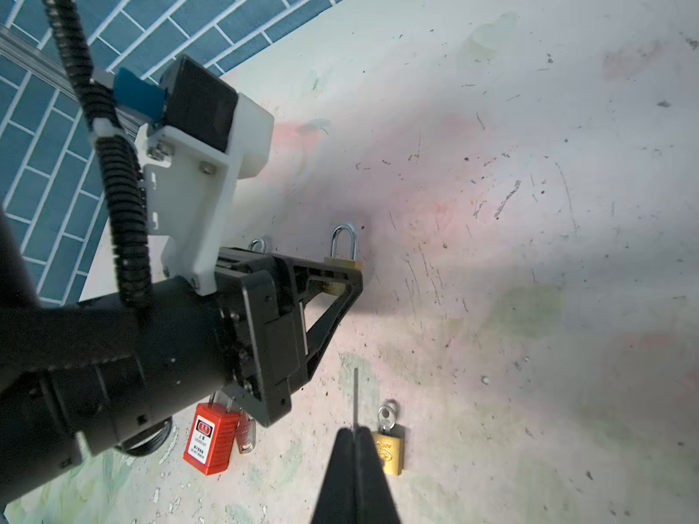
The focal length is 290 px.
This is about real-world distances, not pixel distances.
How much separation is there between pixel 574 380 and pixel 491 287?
0.063m

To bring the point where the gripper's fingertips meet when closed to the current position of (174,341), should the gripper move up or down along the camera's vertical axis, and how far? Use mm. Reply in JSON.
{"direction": "up", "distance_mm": 25}

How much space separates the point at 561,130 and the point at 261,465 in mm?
322

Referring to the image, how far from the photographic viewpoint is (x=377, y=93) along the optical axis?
30.2 cm

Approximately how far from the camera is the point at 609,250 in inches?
6.46

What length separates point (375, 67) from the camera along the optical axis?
31.5 centimetres

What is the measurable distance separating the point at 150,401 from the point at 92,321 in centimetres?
3.5

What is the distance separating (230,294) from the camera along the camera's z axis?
121 mm

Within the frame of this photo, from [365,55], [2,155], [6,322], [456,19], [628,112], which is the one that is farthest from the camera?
[2,155]

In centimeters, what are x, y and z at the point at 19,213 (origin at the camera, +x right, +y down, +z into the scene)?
(-61.0, -8.4, 55.2)

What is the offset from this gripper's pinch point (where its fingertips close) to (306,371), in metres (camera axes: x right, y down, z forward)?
(-0.021, -0.002, 0.056)

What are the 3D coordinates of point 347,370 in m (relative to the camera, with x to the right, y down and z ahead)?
(-0.001, 0.078, 0.223)

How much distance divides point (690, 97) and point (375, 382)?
0.800 ft

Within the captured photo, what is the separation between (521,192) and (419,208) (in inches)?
2.77

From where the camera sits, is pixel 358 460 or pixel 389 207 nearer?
pixel 358 460

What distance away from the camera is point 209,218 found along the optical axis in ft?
0.427

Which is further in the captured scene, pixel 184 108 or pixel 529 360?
pixel 529 360

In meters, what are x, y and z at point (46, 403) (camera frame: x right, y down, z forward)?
(-0.091, 0.040, 0.088)

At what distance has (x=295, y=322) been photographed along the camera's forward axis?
132 millimetres

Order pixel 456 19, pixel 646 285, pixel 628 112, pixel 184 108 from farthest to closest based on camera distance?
pixel 456 19, pixel 628 112, pixel 646 285, pixel 184 108

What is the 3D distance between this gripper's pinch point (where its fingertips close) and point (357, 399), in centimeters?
12.7

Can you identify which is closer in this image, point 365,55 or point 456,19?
point 456,19

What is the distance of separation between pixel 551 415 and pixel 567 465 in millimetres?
22

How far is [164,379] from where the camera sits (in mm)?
112

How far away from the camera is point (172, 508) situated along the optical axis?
274mm

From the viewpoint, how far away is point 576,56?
0.209 m

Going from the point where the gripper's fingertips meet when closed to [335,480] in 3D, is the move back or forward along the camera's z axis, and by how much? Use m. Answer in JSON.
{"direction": "back", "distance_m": 0.024}
